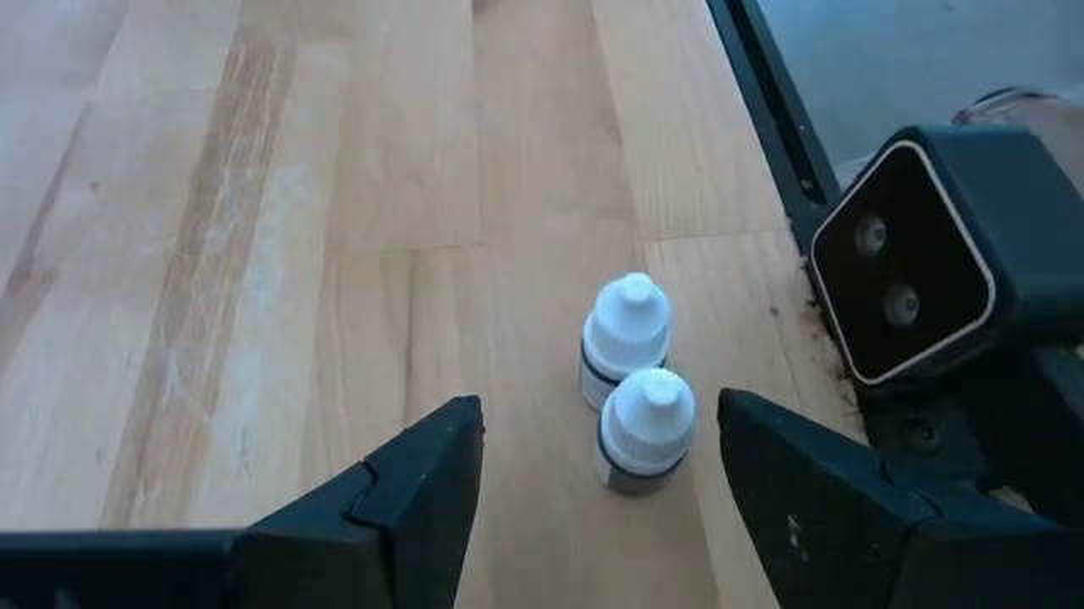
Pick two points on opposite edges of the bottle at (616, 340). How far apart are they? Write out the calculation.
Actual span ~ 1.8 cm
Endpoints: (581, 340), (669, 340)
Apparent span = 669 - 581 = 88 px
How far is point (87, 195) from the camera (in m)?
0.17
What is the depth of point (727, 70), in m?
0.19
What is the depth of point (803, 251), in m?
0.15
